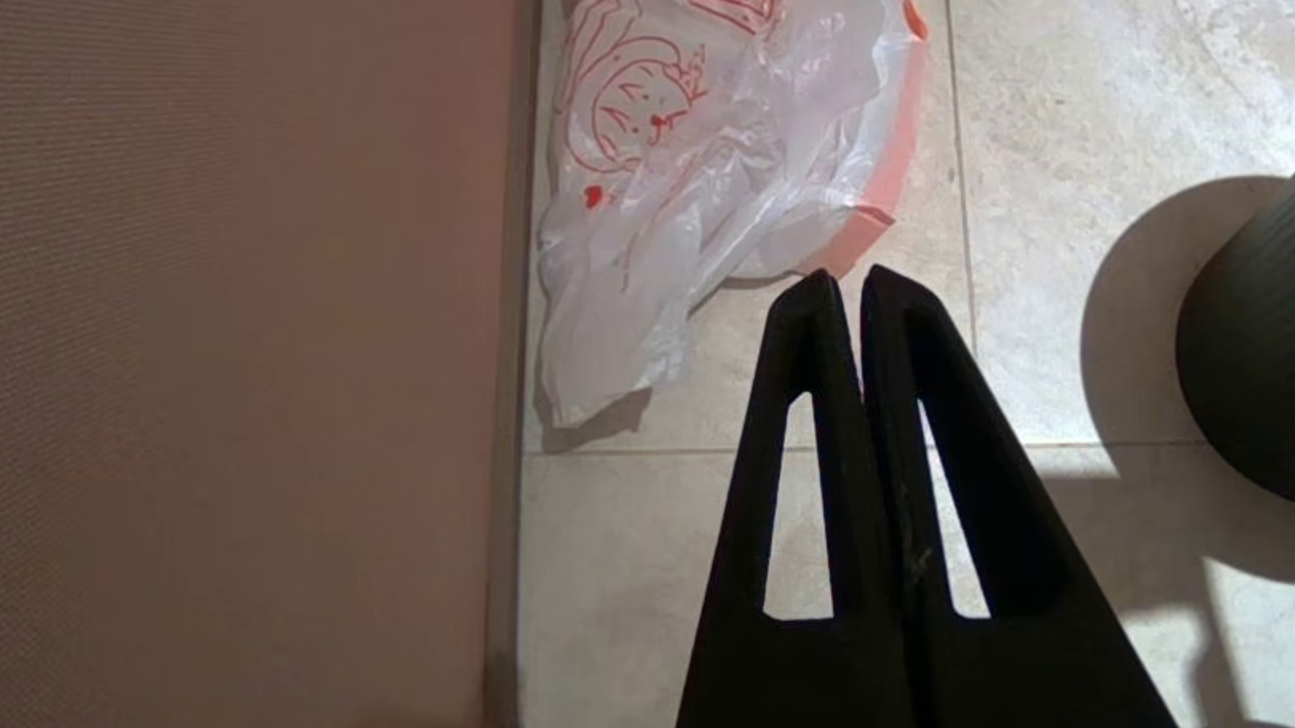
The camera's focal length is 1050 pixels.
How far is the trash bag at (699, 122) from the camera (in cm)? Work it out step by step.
Physical size ≈ 23.9 cm
Edge pixels: (553, 110), (913, 140)
Size in the image = √((913 - 553)² + (140 - 110)²) = 361 px
Distance = focal length · physical size / size in the image = 1050 · 23.9 / 361 = 69.5 cm
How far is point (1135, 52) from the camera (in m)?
0.757
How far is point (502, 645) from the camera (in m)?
0.612
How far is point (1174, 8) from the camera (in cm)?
77.1
